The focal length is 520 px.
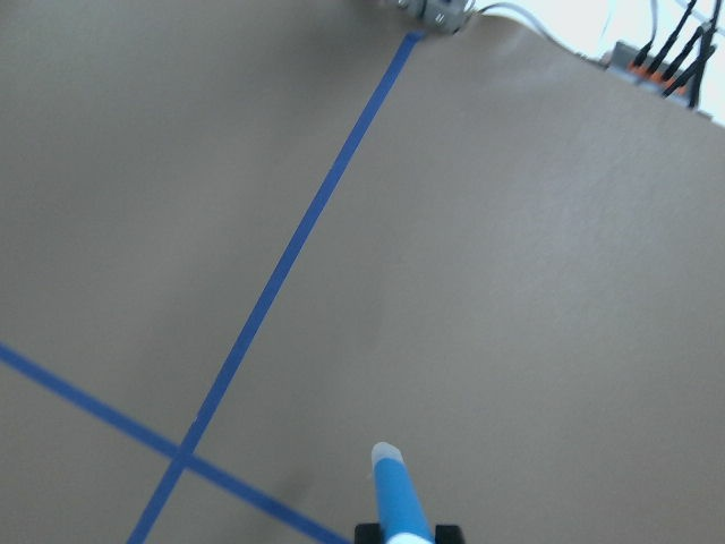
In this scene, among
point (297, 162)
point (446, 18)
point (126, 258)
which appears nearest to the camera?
point (126, 258)

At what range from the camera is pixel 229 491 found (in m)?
0.345

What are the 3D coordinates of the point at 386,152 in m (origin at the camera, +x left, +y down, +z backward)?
(-0.019, -0.095, -0.422)

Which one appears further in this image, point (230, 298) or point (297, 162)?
point (297, 162)

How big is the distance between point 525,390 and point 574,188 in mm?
168

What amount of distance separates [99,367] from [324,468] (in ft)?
0.563

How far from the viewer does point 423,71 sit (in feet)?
1.453

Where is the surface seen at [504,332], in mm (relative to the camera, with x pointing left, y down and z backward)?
(-104, 46, -384)

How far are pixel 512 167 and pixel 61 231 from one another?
0.353 meters

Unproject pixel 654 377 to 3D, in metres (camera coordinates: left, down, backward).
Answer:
(-0.212, 0.078, -0.379)

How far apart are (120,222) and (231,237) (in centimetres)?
8.5

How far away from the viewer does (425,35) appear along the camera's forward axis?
453 mm

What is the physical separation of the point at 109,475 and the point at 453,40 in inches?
16.93

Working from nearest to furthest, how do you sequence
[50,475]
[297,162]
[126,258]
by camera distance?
1. [50,475]
2. [126,258]
3. [297,162]

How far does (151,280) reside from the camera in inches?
15.12

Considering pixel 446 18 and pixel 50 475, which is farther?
pixel 446 18

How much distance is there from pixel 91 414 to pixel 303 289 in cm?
16.7

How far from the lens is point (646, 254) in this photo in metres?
0.406

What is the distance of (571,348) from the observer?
38.2 cm

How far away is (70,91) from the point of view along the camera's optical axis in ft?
1.397

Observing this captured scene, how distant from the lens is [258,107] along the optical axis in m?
0.429

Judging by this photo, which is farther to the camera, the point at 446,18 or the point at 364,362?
the point at 446,18

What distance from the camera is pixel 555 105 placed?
0.440 metres
